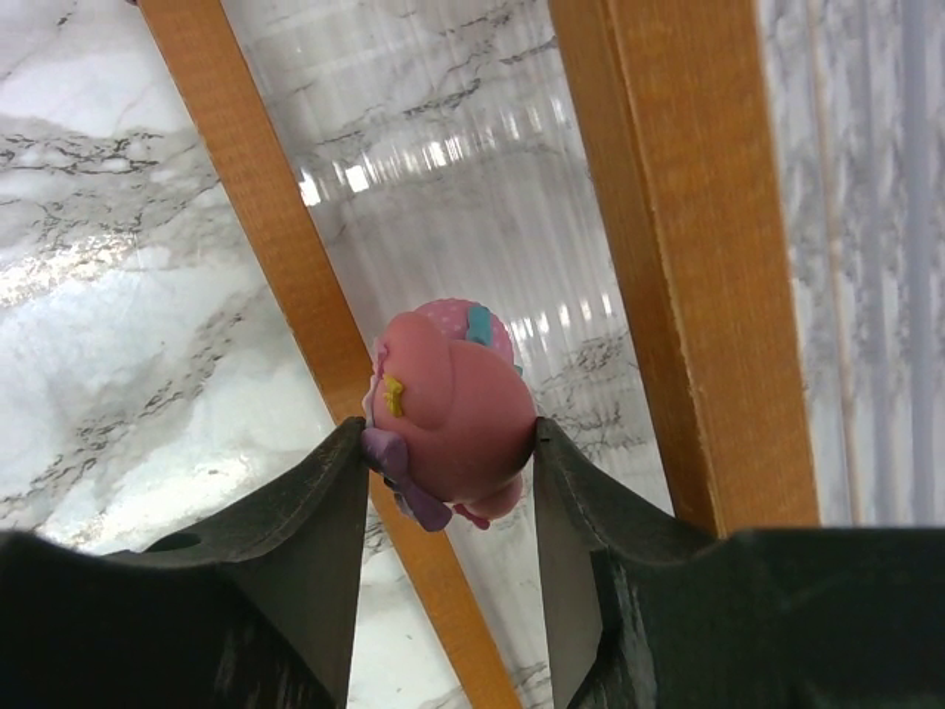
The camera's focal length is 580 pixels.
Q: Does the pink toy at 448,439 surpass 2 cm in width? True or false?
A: True
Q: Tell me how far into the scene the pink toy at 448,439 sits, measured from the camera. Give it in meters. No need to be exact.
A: 0.13
